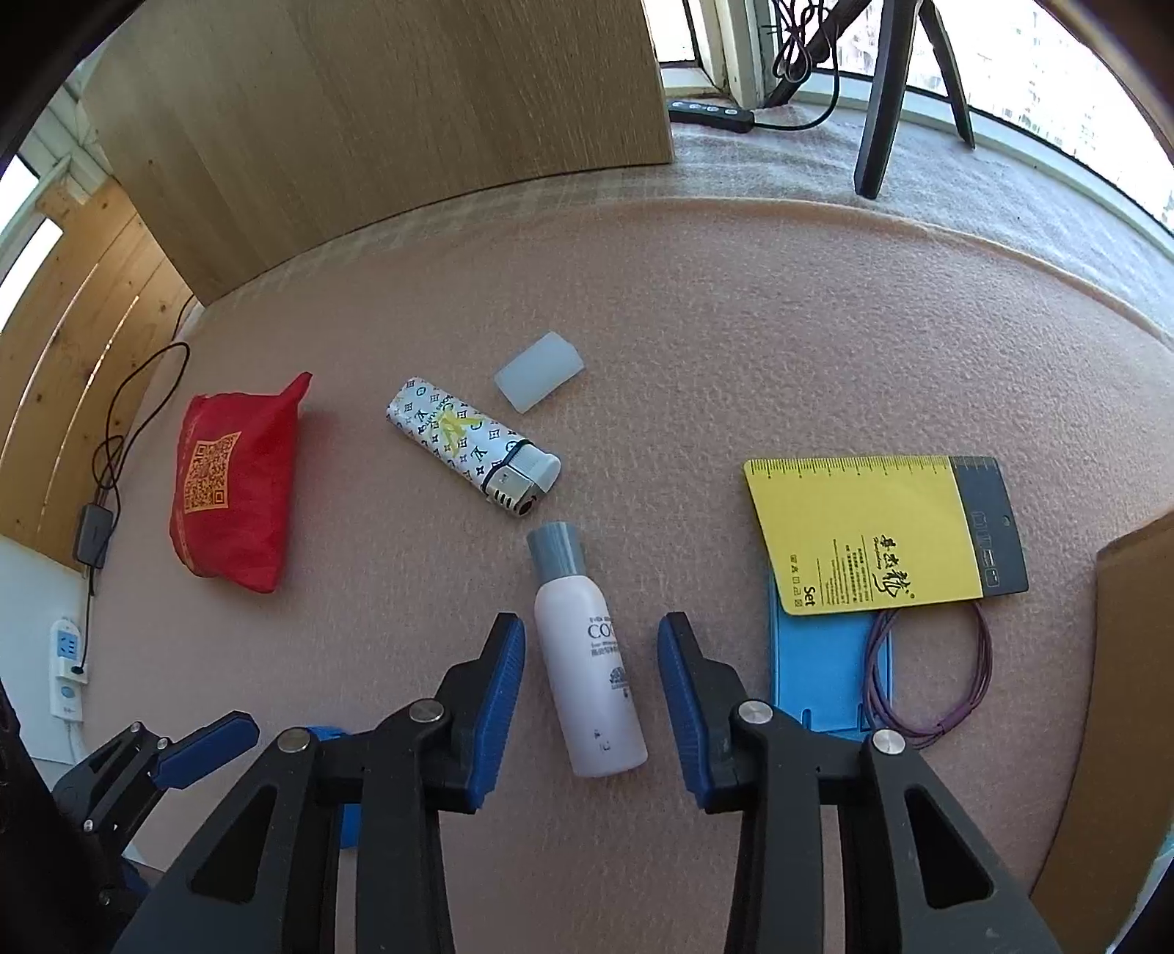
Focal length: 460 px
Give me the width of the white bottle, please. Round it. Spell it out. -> Two centimetres
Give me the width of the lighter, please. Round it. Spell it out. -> Two centimetres
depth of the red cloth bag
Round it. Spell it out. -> Fifteen centimetres
